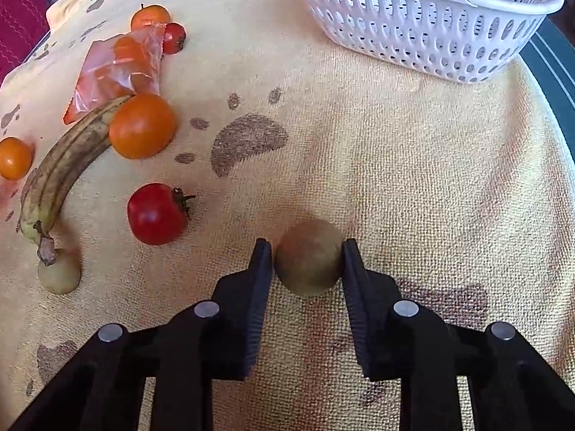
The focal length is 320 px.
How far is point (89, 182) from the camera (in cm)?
18.3
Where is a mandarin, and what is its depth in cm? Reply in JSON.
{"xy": [151, 17], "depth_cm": 25.1}
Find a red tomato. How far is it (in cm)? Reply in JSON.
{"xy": [156, 214], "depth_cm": 13.4}
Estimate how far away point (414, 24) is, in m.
0.132
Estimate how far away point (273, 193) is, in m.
0.153
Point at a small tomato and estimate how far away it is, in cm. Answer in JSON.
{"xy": [175, 36], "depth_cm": 23.5}
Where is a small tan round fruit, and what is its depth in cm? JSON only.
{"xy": [308, 264], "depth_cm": 11.1}
